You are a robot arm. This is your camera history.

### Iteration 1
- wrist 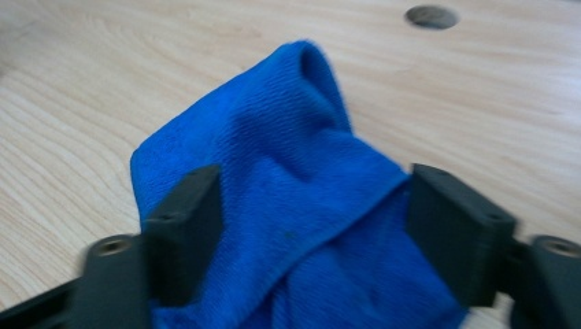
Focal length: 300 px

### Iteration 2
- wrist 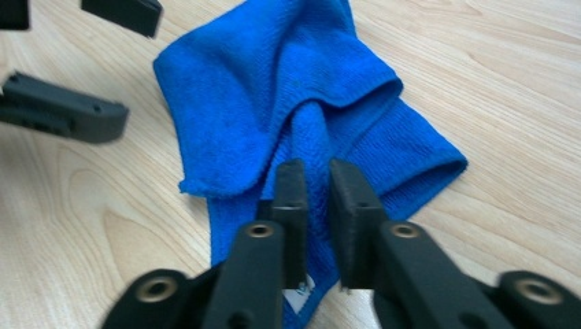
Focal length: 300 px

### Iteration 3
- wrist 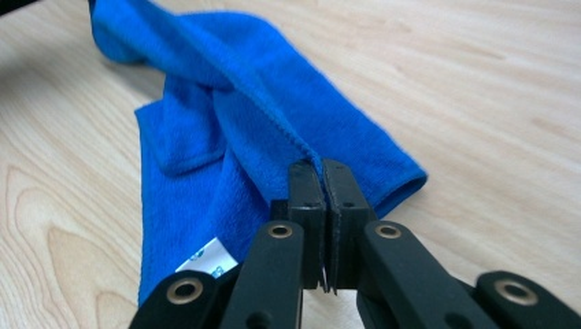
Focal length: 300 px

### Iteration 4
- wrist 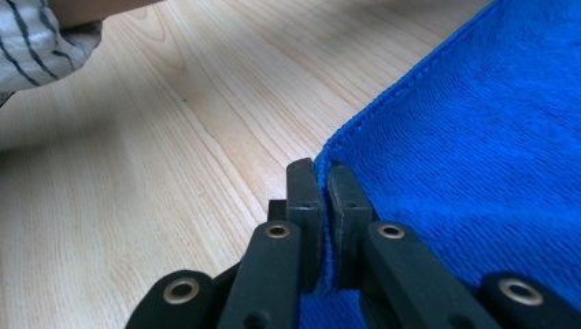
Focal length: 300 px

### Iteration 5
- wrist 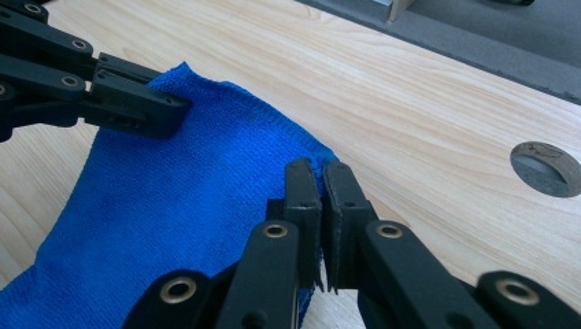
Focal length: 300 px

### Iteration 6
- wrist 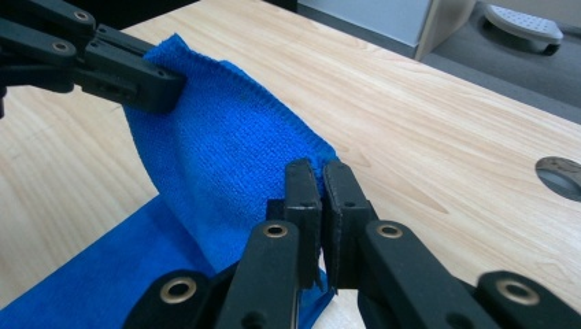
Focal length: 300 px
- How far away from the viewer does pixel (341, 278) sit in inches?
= 3.0
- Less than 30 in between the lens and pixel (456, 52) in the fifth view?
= No.
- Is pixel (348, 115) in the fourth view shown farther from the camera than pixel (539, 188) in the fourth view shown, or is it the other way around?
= pixel (348, 115) in the fourth view shown
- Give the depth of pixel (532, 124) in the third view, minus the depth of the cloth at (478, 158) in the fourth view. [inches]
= 2.1
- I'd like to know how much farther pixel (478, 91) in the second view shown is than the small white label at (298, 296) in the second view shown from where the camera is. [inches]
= 3.1
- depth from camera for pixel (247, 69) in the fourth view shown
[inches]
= 7.1
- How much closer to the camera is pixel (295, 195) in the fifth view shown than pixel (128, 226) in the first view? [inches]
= 3.5
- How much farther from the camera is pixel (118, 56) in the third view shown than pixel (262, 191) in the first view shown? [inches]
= 3.9
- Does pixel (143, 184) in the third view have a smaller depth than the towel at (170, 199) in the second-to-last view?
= No.
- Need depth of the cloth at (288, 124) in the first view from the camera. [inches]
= 6.3
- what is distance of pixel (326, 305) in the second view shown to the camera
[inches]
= 4.4
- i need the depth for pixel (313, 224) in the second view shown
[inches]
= 4.0
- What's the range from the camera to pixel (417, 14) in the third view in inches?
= 10.3
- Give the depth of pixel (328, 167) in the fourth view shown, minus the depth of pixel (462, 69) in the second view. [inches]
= -3.3
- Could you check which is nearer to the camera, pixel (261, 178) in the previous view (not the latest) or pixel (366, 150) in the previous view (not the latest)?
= pixel (261, 178) in the previous view (not the latest)
